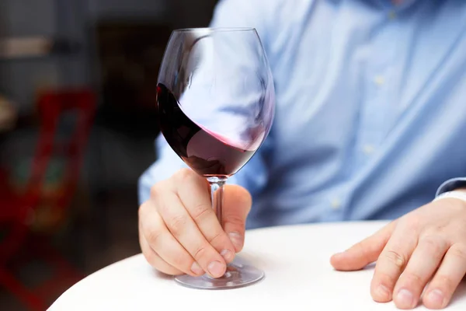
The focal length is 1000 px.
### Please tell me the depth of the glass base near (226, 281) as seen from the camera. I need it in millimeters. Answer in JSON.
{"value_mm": 876}

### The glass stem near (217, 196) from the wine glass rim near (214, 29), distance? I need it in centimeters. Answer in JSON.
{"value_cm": 15.7}

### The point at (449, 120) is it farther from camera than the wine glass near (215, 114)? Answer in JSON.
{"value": true}

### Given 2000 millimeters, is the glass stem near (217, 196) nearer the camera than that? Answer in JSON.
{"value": true}

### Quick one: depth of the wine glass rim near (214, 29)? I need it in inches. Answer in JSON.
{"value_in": 32.7}

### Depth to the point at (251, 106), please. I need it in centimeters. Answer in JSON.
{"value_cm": 84.0}

